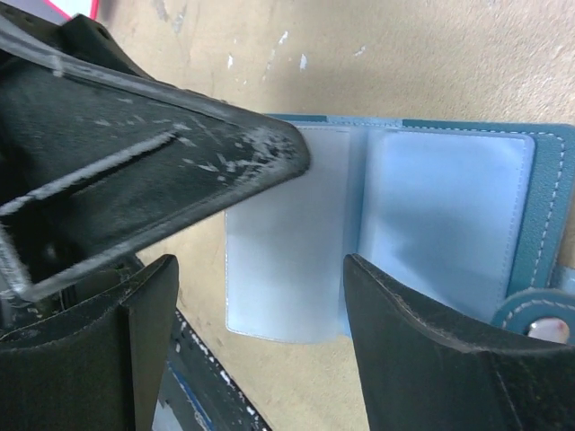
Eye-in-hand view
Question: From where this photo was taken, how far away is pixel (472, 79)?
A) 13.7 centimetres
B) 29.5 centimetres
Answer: A)

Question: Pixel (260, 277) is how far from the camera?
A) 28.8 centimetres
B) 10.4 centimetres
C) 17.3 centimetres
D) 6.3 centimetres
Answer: C)

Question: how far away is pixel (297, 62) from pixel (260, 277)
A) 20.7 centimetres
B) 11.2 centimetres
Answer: B)

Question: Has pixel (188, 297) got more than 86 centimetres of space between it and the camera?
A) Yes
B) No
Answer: B)

